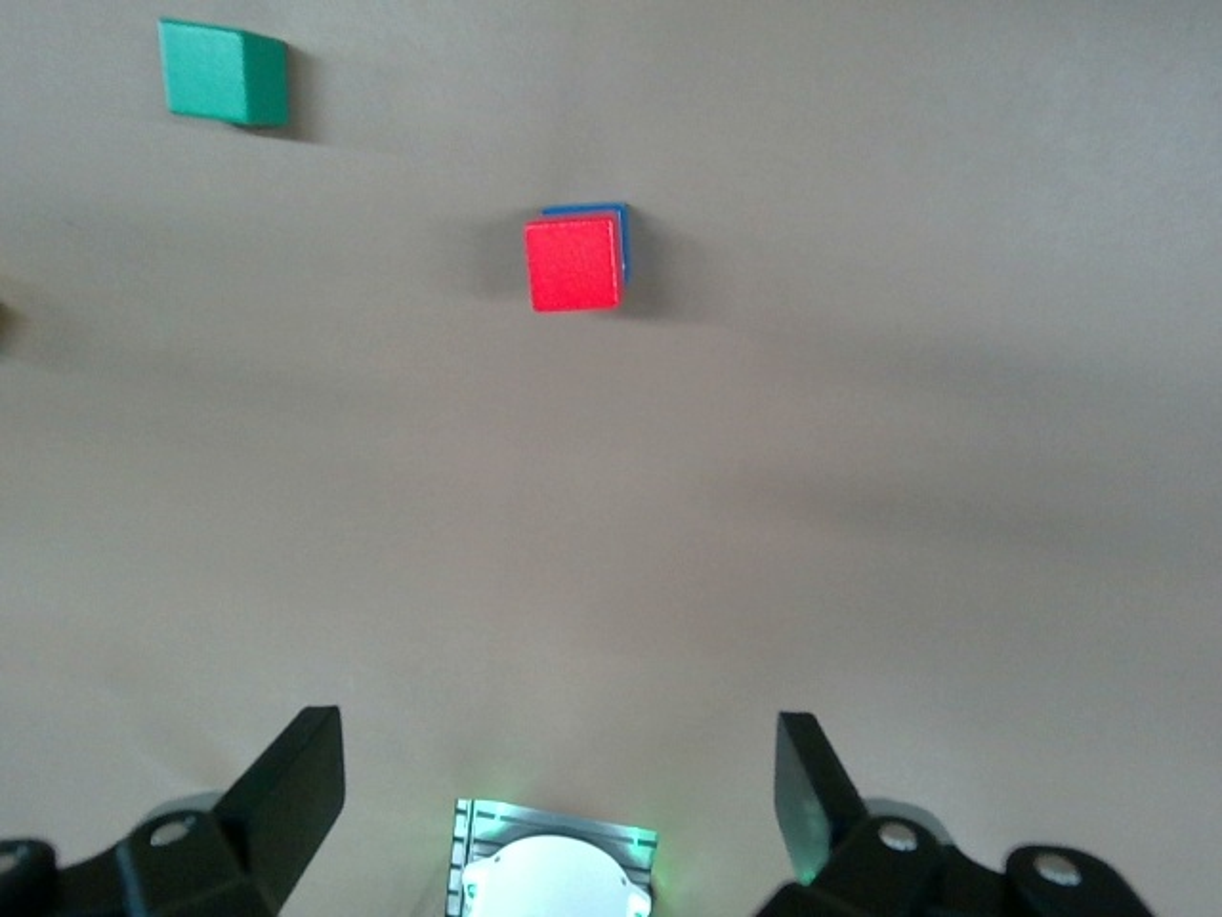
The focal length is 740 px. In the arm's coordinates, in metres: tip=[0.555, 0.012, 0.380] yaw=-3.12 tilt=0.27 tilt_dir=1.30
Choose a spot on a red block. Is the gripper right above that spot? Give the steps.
Red block: pixel (573, 260)
Spot straight below the gripper: (637, 347)
Error right in the image: about -0.031 m
Error up in the image: about 0.070 m
Image right, in the arm's axes = (cos(yaw), sin(yaw)) = (cos(-3.12), sin(-3.12)) = (-1.000, -0.022)
Image up, in the arm's axes = (-sin(yaw), cos(yaw)) = (0.022, -1.000)
Move = error right * image right + error up * image up = -0.031 * (-1.000, -0.022) + 0.070 * (0.022, -1.000) = (0.033, -0.069) m
New position = tip + move = (0.555, 0.012) + (0.033, -0.069) = (0.588, -0.057) m
Length of the move = sqrt(0.033^2 + (-0.069)^2) = 0.076 m
Lined up (within 0.02 m)? 0.076 >= 0.02, so no
